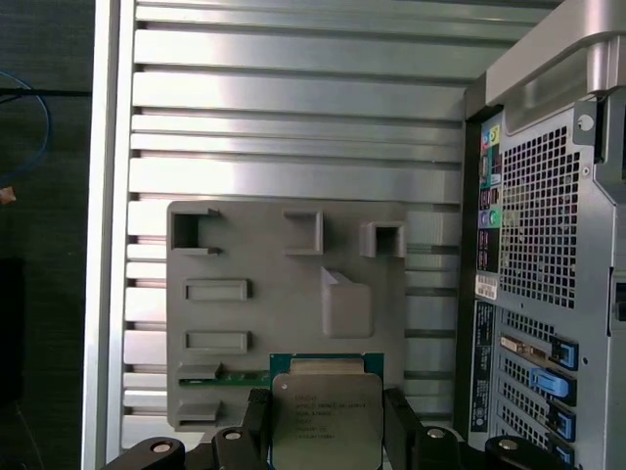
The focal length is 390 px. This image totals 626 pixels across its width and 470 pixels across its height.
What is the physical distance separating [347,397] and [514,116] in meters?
0.257

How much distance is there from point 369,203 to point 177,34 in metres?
0.237

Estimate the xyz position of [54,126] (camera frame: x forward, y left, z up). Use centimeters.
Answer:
(118.0, 80.0, 34.9)

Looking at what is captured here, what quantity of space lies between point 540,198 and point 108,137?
362 mm

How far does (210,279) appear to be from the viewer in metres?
0.344

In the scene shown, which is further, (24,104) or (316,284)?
(24,104)

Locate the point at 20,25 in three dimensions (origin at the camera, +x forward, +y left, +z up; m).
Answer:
(1.175, 0.899, 0.655)

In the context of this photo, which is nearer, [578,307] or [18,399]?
[578,307]

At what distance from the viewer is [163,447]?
9.8cm

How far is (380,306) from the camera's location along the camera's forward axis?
35.8cm

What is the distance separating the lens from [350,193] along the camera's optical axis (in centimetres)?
36.1

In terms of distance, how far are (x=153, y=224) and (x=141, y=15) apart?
0.195 meters

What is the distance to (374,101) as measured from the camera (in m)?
0.361

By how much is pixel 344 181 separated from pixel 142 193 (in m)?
0.189

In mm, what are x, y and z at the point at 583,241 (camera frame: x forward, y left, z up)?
(216, -152, -1)

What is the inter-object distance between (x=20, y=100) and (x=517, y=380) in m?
1.478

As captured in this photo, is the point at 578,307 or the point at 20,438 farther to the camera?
the point at 20,438

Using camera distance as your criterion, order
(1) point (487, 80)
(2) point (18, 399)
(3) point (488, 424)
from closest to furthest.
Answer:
(1) point (487, 80) → (3) point (488, 424) → (2) point (18, 399)

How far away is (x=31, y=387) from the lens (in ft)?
3.866

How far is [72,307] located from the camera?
3.865 feet

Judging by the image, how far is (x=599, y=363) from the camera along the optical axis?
20.2cm

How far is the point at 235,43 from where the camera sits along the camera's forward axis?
0.357m

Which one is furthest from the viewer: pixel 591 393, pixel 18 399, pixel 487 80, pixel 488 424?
pixel 18 399
